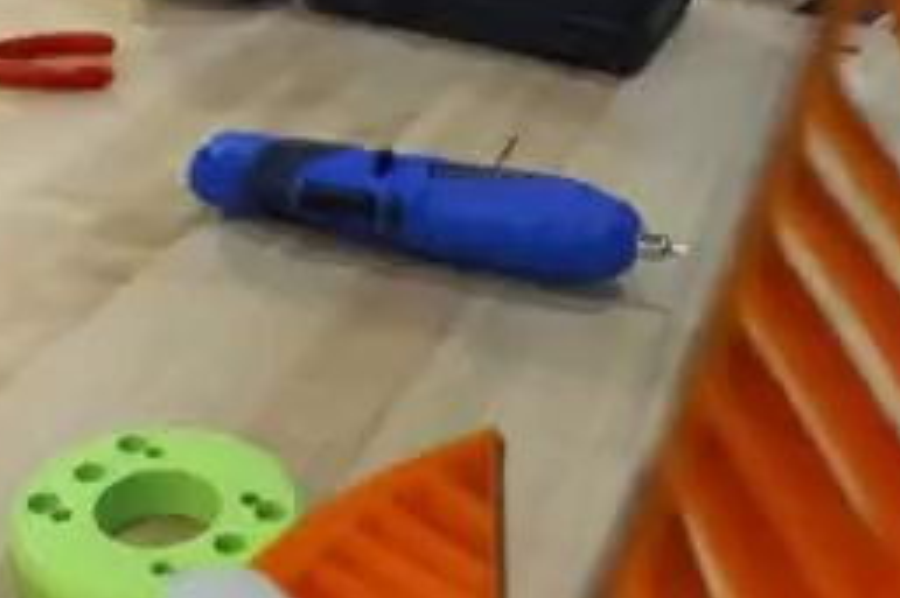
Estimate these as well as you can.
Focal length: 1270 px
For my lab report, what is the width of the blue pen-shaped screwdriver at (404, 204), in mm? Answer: About 44 millimetres, judging by the image.
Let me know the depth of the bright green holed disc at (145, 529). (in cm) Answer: Estimated at 41.2 centimetres.
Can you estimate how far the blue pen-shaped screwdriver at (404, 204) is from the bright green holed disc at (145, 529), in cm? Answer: roughly 20.9 centimetres
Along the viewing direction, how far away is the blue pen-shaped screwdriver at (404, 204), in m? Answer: I'd estimate 0.557 metres.
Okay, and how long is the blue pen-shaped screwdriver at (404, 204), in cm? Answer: My estimate is 23.1 centimetres.
